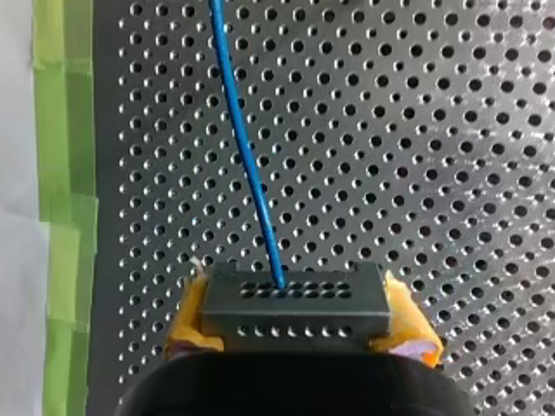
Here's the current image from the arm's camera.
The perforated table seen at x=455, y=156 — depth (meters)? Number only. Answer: 0.357
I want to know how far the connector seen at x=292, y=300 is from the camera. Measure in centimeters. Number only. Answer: 11.3
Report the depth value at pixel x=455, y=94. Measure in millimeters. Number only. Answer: 350
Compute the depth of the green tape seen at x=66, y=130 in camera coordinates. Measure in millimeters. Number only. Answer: 413
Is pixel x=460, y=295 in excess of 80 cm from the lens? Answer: no
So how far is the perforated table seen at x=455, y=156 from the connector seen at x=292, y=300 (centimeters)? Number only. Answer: 27.7
